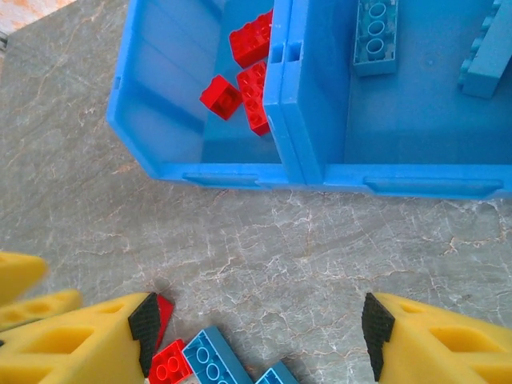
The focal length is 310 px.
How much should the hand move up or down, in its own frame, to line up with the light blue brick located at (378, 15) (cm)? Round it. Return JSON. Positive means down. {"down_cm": -9}
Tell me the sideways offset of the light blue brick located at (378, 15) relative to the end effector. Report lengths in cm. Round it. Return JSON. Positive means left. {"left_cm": -10}
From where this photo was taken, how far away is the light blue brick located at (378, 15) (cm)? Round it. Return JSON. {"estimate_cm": 26}
